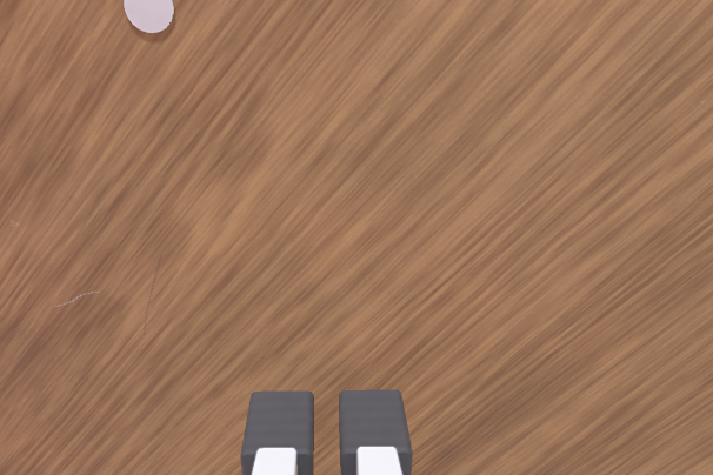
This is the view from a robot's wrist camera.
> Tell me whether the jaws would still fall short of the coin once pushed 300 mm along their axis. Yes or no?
no
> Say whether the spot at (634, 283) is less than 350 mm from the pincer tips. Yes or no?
yes
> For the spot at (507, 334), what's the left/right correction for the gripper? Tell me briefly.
Should be 95 mm to the right.
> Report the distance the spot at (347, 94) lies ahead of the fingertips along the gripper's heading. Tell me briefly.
The spot at (347, 94): 182 mm.
